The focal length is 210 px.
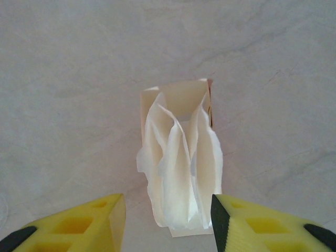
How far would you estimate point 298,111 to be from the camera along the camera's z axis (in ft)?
0.82

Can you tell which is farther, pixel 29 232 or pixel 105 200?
pixel 105 200

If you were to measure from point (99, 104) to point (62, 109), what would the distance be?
4.9 centimetres

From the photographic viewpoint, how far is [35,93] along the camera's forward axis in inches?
10.58

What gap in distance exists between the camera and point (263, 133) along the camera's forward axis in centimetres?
24.7

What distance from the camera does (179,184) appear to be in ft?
0.47

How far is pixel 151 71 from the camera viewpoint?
0.27 metres

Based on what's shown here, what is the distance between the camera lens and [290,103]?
25.3cm

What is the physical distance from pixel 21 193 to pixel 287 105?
33.8 cm

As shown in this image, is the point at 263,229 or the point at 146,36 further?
the point at 146,36

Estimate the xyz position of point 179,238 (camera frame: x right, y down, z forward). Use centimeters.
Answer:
(1.5, 12.3, 22.6)

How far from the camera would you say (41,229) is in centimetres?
6.2

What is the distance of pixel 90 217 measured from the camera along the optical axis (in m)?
0.07

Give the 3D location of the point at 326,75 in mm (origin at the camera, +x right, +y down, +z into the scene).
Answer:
(204, -65, 259)

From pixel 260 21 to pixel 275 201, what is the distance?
23.4cm

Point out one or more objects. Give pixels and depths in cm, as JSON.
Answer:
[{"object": "open cream carton", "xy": [176, 97], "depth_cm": 14.5}]

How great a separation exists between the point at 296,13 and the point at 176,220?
0.31 meters

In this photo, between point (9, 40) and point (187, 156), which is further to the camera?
point (9, 40)
